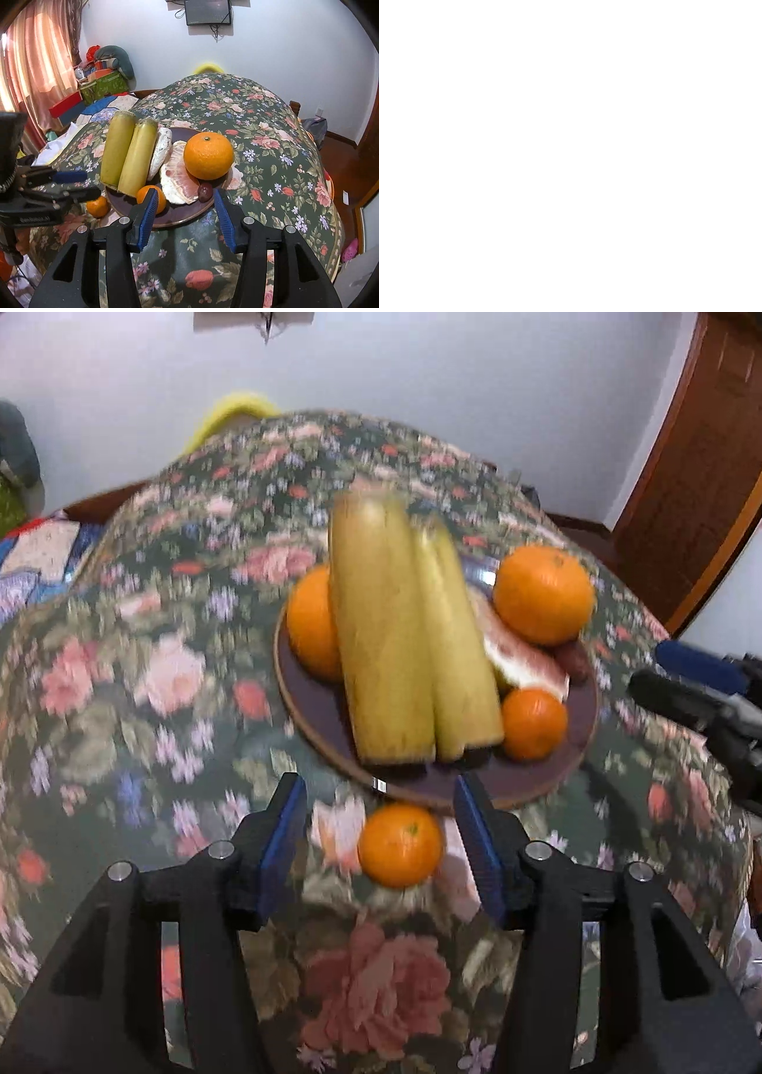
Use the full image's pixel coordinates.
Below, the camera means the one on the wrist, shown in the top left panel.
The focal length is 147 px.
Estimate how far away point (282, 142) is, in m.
0.256
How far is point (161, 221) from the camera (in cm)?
15.9
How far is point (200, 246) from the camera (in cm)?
14.1
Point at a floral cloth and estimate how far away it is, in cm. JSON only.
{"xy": [260, 142], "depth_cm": 26.1}
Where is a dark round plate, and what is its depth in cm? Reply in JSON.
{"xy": [182, 213], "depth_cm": 16.7}
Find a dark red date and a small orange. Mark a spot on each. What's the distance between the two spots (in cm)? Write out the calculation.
Dark red date: pixel (205, 189), depth ≈ 17.5 cm
Small orange: pixel (97, 206), depth ≈ 16.6 cm
Gap in the image plane ≈ 14.6 cm
Depth gap = 17.5 - 16.6 = 0.9 cm
Total distance = √(gap in the image plane² + depth gap²) = √(14.6² + 0.9²) = 14.6 cm
